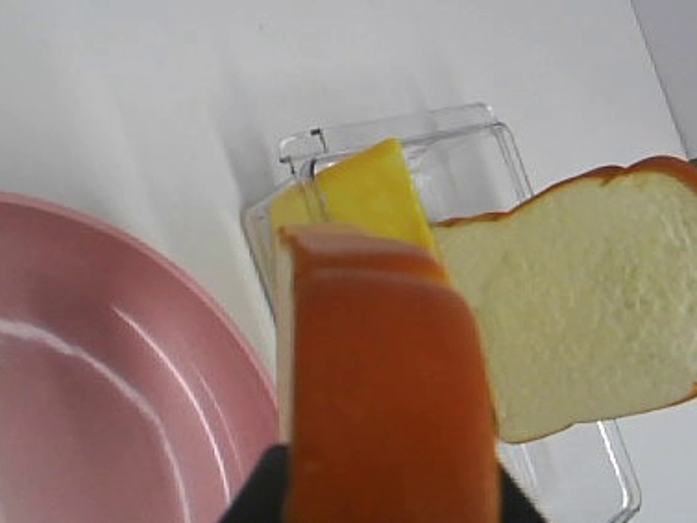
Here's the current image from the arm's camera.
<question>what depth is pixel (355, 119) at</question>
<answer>17.0 in</answer>
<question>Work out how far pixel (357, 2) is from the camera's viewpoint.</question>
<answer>17.9 in</answer>
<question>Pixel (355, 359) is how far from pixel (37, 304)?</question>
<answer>9.1 in</answer>
